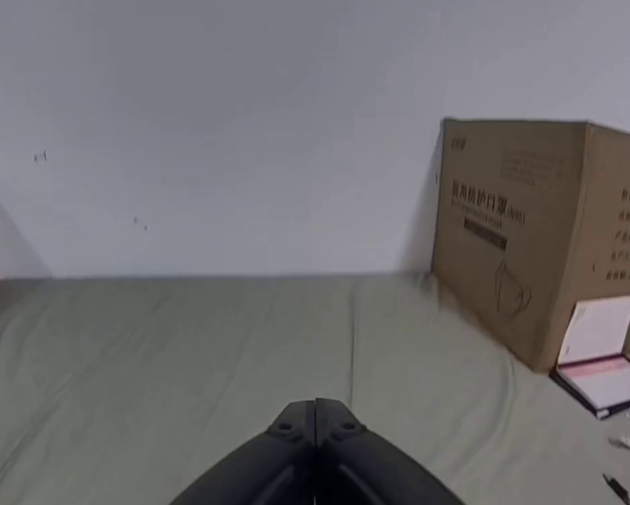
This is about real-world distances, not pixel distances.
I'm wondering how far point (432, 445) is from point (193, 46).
A string stretched from point (193, 46) to point (432, 445) would measure 1.099 meters.
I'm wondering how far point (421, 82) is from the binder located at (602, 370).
A string stretched from the binder located at (602, 370) to point (421, 82) would measure 0.913 meters.
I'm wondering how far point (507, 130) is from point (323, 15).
A string stretched from point (323, 15) to point (507, 130) would measure 0.608 meters.
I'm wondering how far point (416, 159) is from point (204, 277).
A string stretched from point (204, 277) to point (416, 159) would measure 0.741 meters.
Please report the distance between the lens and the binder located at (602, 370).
The binder located at (602, 370) appears at a camera distance of 0.633 meters.
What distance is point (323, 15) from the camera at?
The distance from the camera to point (323, 15) comes out to 0.960 meters.
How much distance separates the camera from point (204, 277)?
In camera coordinates, point (204, 277) has a depth of 1.121 meters.
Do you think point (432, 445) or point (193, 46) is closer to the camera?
Of point (432, 445) and point (193, 46), the one in front from the camera's view is point (432, 445).
